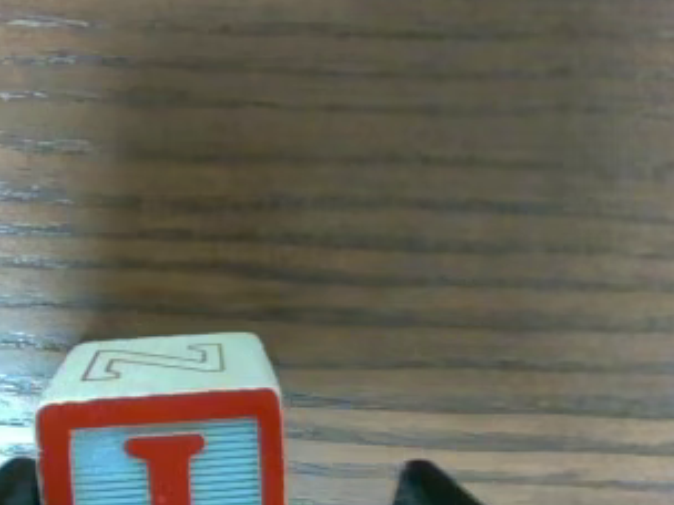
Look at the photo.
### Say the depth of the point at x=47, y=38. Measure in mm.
104 millimetres

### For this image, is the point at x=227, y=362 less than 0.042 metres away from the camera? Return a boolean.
false

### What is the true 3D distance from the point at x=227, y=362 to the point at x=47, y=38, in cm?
5.6 centimetres

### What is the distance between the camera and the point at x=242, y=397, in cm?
8.4 centimetres

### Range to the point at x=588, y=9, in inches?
4.8 inches

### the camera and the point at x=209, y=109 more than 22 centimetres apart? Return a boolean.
false

